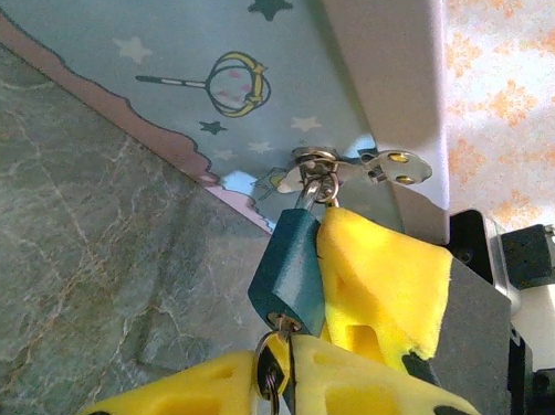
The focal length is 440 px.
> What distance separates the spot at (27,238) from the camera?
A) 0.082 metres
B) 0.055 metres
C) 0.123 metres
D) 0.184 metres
A
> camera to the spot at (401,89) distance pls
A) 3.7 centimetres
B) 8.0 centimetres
B
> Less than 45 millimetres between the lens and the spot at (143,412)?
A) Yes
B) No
B
